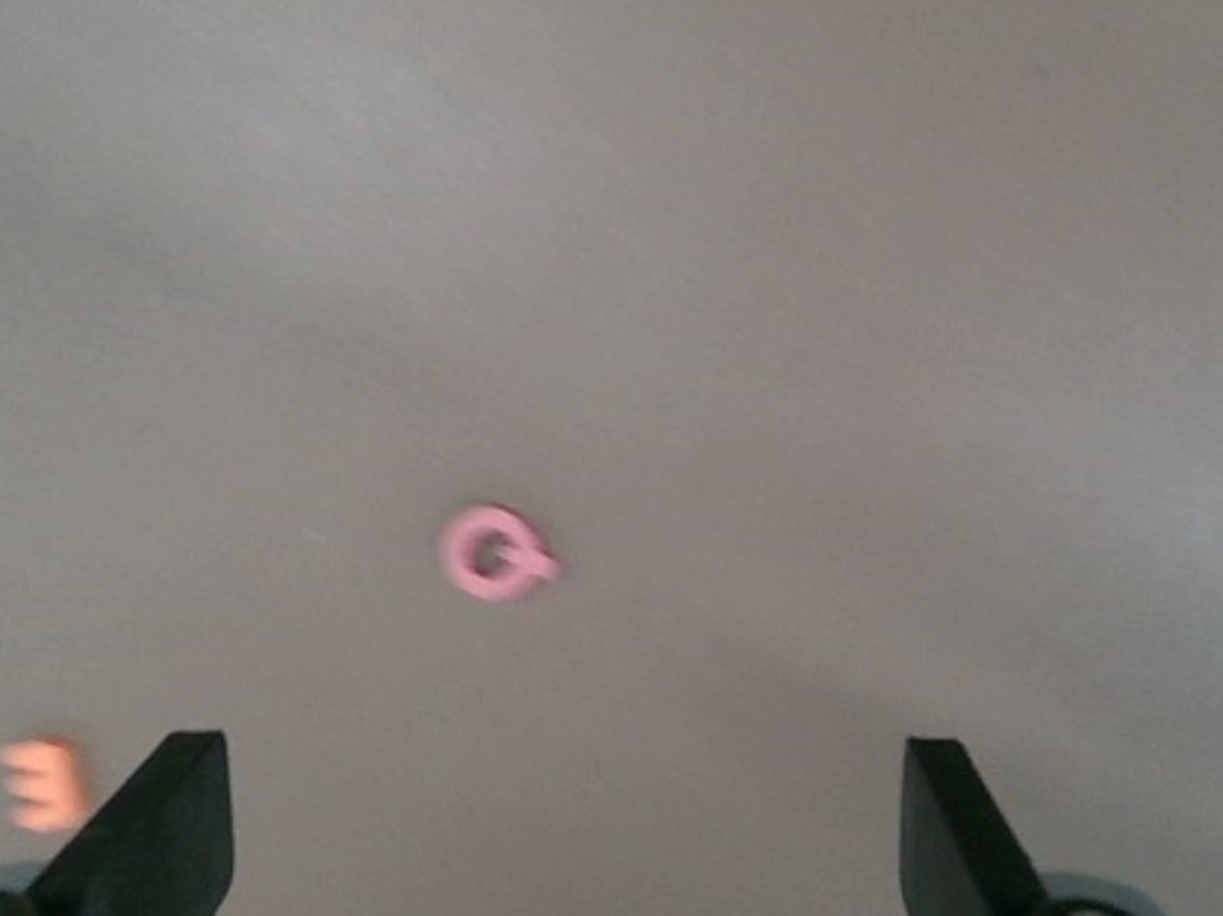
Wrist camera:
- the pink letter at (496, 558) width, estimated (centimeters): 4
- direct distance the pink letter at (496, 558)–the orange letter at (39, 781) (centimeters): 19
